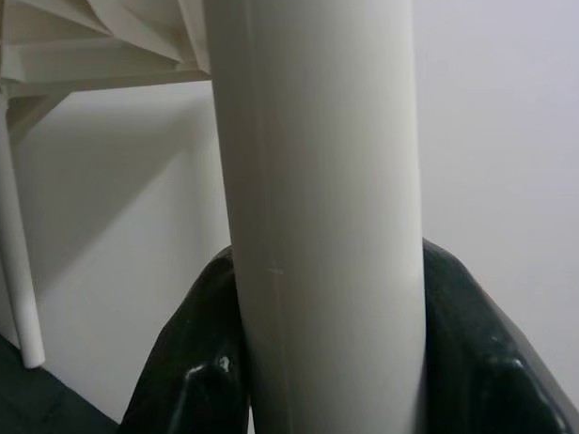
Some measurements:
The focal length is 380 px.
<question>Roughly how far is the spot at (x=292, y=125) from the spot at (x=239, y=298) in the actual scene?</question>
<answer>around 3.2 cm</answer>
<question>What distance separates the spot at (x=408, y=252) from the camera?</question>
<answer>around 6.4 cm</answer>
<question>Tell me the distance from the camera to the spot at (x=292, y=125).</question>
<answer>around 5.7 cm</answer>
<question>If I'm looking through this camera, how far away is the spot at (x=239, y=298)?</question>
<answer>around 6.8 cm</answer>
